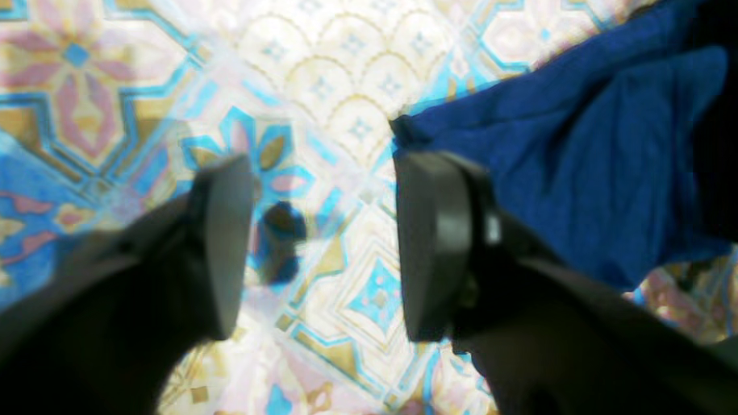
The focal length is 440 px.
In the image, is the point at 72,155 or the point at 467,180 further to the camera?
the point at 72,155

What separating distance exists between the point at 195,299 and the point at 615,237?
277 millimetres

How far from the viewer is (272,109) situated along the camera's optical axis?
20.6cm

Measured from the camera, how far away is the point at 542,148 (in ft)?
0.880

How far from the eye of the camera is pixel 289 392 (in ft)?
0.710

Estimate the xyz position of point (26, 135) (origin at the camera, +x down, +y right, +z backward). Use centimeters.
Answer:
(-2.9, -13.9, -16.8)

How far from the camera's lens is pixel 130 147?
0.183 metres

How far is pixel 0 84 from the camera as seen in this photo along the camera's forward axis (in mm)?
164

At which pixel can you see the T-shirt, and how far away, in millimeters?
(589,157), 279 millimeters

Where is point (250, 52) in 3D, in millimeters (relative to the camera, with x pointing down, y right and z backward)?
(-72, -56, -201)

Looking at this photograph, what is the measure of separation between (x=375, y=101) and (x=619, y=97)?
0.161 meters

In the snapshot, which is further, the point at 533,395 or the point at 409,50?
the point at 409,50

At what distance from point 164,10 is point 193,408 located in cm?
18.1

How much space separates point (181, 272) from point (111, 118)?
130mm

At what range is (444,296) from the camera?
95 millimetres

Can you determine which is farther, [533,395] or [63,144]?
[63,144]

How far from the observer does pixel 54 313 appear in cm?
6.0

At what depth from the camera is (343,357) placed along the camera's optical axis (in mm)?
226
